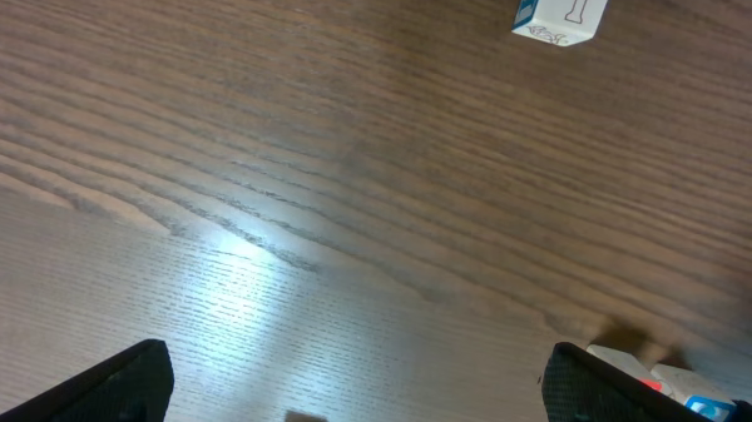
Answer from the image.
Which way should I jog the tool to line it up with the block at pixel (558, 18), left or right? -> right
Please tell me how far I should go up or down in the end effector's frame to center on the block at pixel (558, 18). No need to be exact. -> up: 7 centimetres
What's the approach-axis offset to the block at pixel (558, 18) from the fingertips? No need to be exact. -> approx. 14 centimetres
